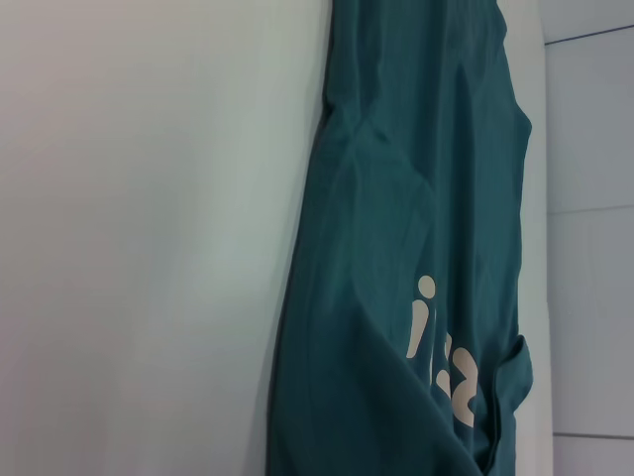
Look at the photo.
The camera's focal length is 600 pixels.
The spot at pixel (536,264) has a depth from the camera of 88.8 cm.
The camera sees the spot at pixel (194,440) at a depth of 16.9 cm.
The distance between the lens and the spot at pixel (556,293) is 101.6 cm.
The depth of the spot at pixel (590,274) is 100.5 cm.
